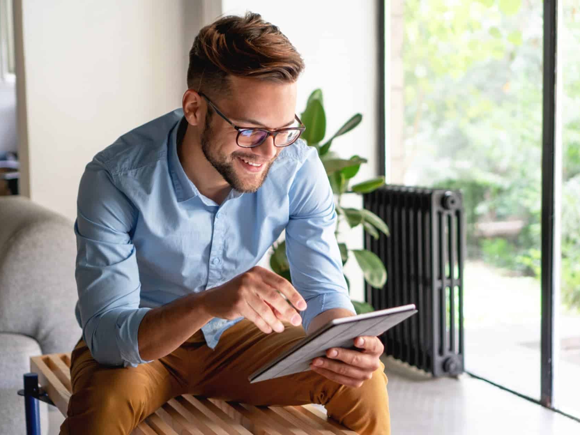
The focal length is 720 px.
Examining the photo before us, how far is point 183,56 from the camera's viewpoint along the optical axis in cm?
361

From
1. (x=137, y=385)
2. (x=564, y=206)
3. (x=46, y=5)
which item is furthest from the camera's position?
(x=46, y=5)

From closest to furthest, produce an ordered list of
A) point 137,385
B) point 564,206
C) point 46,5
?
point 137,385
point 564,206
point 46,5

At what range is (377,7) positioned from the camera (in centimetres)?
345

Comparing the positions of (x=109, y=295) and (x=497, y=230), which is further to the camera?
(x=497, y=230)

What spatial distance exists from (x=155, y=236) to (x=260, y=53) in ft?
1.46

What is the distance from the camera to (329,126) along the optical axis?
11.1 ft

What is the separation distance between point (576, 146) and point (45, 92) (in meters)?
2.31

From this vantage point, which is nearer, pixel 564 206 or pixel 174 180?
pixel 174 180

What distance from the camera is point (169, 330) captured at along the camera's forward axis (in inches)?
52.0

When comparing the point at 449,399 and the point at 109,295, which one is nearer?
the point at 109,295

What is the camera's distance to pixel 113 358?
1408 mm

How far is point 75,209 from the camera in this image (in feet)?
11.4

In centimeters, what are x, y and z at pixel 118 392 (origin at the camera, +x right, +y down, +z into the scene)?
(-33, 33, 137)

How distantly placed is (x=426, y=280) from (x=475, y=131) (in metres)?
0.88

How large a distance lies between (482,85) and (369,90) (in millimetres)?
540

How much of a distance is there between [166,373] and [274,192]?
0.46 meters

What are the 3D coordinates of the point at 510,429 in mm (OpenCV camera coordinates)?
(735, 709, 2413)

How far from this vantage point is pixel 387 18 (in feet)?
11.2

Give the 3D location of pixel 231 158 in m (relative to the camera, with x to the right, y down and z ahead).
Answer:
(-0.12, -0.12, 1.49)

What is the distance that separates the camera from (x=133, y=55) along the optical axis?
11.5 ft

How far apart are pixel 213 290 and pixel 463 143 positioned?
2.42 metres

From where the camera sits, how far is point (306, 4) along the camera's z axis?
3292mm
